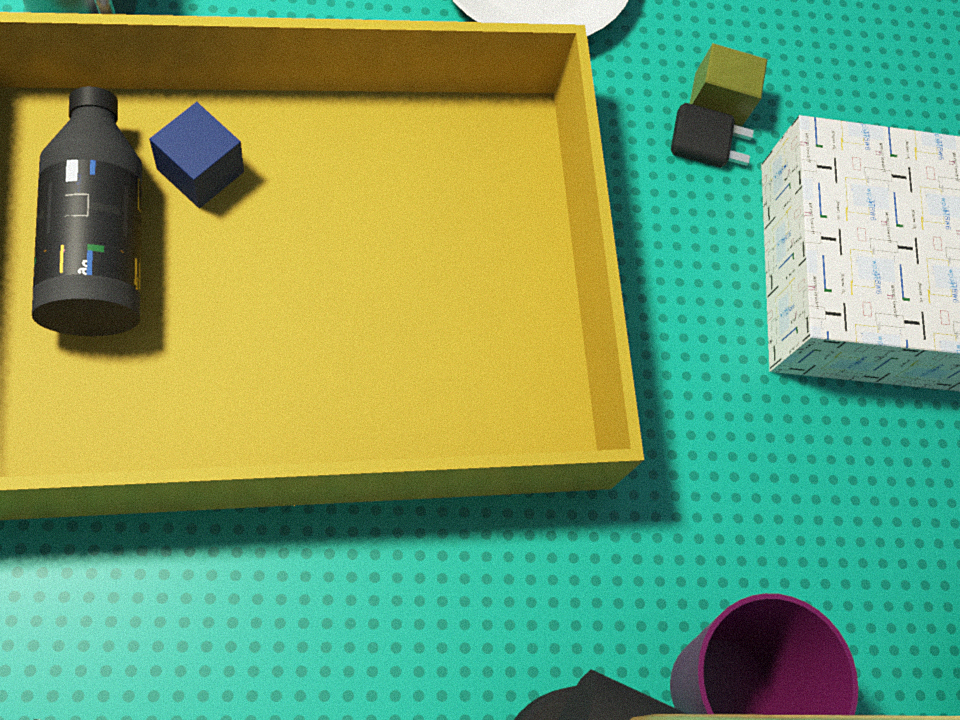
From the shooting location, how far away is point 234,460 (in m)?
0.686

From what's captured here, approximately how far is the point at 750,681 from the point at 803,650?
0.181 ft

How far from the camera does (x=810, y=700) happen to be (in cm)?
64.0

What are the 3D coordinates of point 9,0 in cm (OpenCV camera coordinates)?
(-32.6, -24.9, 77.3)

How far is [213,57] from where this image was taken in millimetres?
735

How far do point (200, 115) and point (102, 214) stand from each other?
0.099 m

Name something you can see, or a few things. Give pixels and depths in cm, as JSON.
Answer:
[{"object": "plug", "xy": [707, 136], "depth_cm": 80.3}, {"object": "cube", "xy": [197, 154], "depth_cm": 70.7}]

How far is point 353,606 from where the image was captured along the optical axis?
0.670 metres

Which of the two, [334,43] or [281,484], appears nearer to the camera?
[281,484]

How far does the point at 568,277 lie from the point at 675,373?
97mm

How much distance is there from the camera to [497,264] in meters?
0.757

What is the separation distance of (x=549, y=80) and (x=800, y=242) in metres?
0.211

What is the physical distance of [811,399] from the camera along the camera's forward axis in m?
0.762

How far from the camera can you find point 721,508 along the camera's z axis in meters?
0.726

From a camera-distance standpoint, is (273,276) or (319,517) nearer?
(319,517)

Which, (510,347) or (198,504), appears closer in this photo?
(198,504)

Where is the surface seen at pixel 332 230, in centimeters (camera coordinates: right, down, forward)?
(-9.9, -8.7, 74.8)

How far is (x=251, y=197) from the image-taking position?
2.451 ft
